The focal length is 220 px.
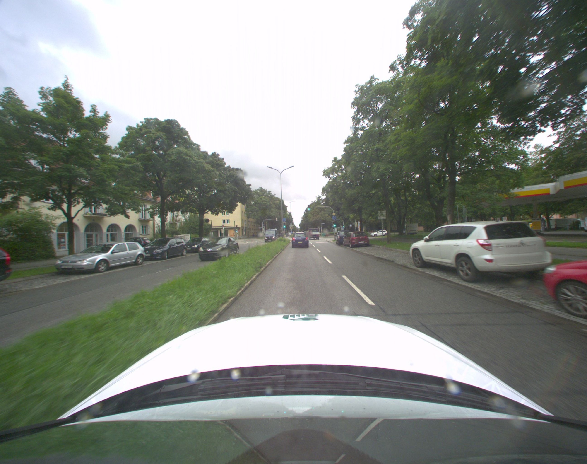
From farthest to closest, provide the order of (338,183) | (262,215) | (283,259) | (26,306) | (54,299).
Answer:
(262,215) > (338,183) > (283,259) > (54,299) > (26,306)

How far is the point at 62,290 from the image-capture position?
23.3ft

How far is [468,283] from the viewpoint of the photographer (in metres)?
6.15

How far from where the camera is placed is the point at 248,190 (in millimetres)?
31689

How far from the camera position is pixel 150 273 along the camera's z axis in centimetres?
960

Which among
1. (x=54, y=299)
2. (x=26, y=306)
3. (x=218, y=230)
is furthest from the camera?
(x=218, y=230)

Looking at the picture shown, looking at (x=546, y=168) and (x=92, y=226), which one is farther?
(x=546, y=168)

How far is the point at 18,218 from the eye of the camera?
48.8 ft

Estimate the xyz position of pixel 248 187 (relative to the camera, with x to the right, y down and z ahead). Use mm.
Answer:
(-6851, -6055, 30913)

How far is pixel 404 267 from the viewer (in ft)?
30.1

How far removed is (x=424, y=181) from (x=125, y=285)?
25882 millimetres

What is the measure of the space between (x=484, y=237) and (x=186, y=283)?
781 centimetres

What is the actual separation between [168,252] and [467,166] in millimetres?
18924

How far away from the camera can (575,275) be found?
3.73m

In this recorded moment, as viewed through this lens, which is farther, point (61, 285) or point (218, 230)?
point (218, 230)

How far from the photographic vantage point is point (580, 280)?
3.66 metres

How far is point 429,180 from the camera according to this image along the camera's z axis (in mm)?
21759

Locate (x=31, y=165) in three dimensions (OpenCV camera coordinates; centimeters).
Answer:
(-1276, -310, 1053)

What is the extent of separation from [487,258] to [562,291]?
5.82ft

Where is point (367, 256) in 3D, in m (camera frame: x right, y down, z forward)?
(4.13, 1.52, 12.97)

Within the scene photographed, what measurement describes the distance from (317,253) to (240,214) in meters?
61.1

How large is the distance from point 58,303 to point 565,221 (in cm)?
6736
